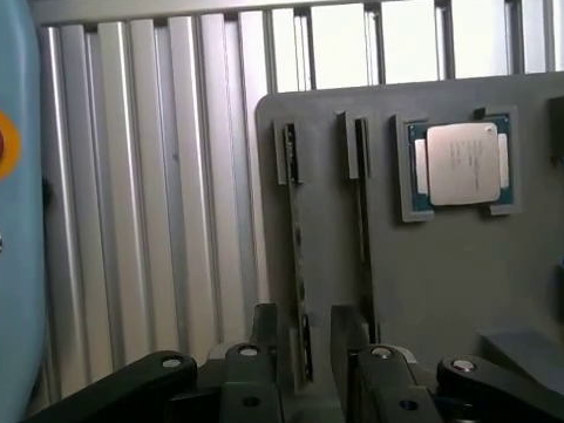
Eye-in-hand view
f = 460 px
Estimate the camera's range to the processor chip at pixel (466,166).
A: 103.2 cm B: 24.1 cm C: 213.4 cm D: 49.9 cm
B: 24.1 cm
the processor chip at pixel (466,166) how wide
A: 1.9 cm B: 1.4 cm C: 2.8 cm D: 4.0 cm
D: 4.0 cm
